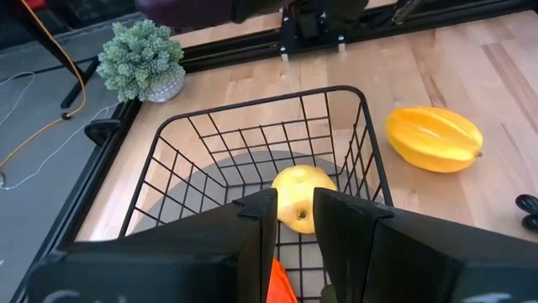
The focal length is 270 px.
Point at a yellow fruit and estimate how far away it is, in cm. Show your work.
Location: (434, 137)
Edges: (429, 170), (437, 107)
Size in the image = √((437 - 429)² + (170 - 107)²) = 64 px
Real size ≈ 7.3 cm
Distance = focal length × real size / size in the image = 270 × 7.3 / 64 = 30.8 cm
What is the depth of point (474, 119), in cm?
36.3
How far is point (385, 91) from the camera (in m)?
0.433
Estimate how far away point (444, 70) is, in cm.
42.9
